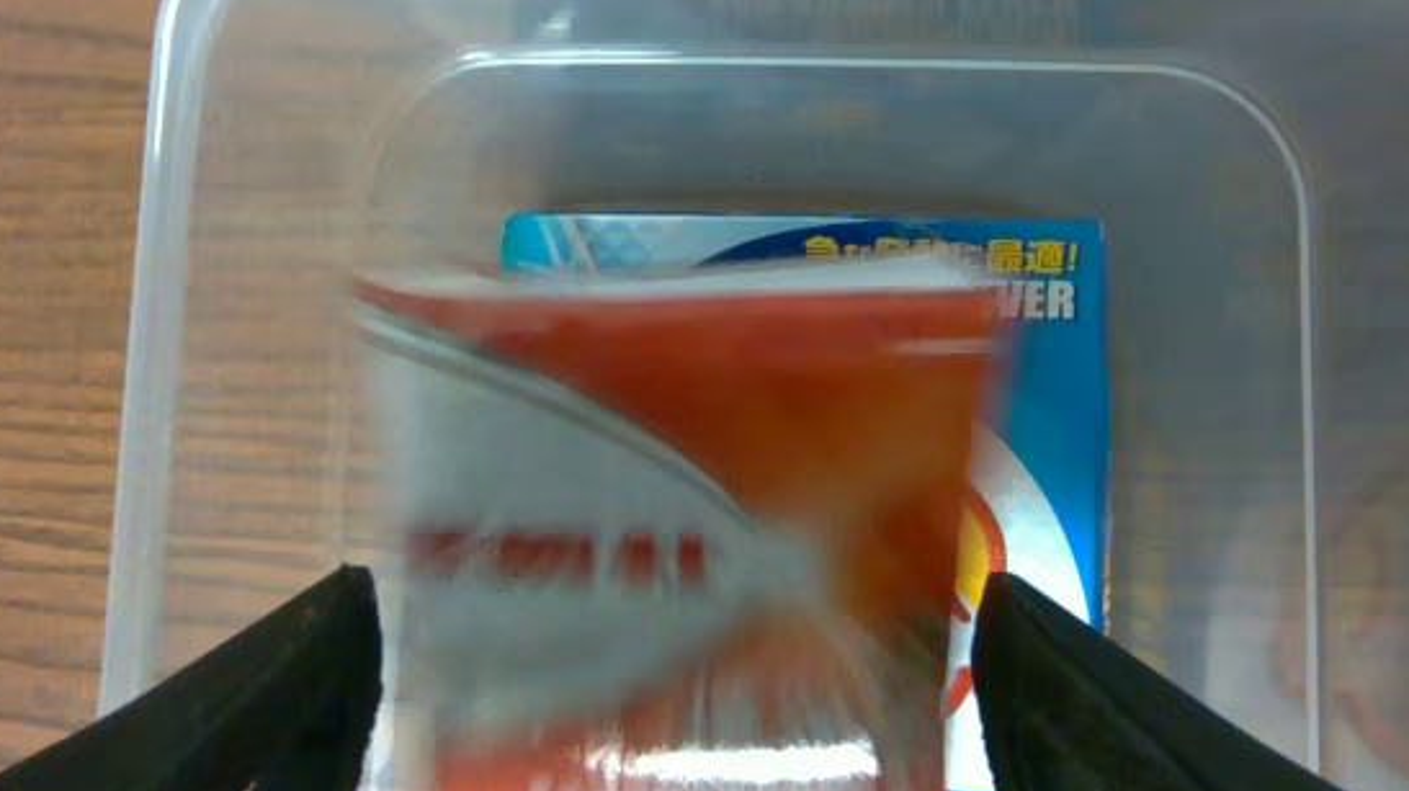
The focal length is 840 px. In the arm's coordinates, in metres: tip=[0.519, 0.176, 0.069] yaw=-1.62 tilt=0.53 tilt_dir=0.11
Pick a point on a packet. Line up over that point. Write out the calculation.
Packet: pixel (678, 439)
Where the gripper would land: (676, 631)
Offset right in the picture ≈ 0.000 m
Offset up in the picture ≈ 0.022 m
Picture right, in the arm's axes = (cos(yaw), sin(yaw)) = (cos(-1.62), sin(-1.62)) = (-0.049, -0.999)
Picture up, in the arm's axes = (-sin(yaw), cos(yaw)) = (0.999, -0.049)
Move = offset right * picture right + offset up * picture up = 0.000 * (-0.049, -0.999) + 0.022 * (0.999, -0.049) = (0.022, -0.001) m
New position = tip + move = (0.519, 0.176) + (0.022, -0.001) = (0.541, 0.175) m
Distance to move = sqrt(0.022^2 + (-0.001)^2) = 0.022 m
Lined up before moving (within 0.02 m)? 0.022 >= 0.02, so no
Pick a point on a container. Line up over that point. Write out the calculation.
Container: pixel (1178, 57)
Where the gripper would land: (676, 631)
Offset right in the picture ≈ 0.095 m
Offset up in the picture ≈ 0.098 m
Picture right, in the arm's axes = (cos(yaw), sin(yaw)) = (cos(-1.62), sin(-1.62)) = (-0.049, -0.999)
Picture up, in the arm's axes = (-sin(yaw), cos(yaw)) = (0.999, -0.049)
Move = offset right * picture right + offset up * picture up = 0.095 * (-0.049, -0.999) + 0.098 * (0.999, -0.049) = (0.093, -0.100) m
New position = tip + move = (0.519, 0.176) + (0.093, -0.100) = (0.612, 0.076) m
Distance to move = sqrt(0.093^2 + (-0.100)^2) = 0.137 m
Lined up before moving (within 0.02 m)? 0.137 >= 0.02, so no
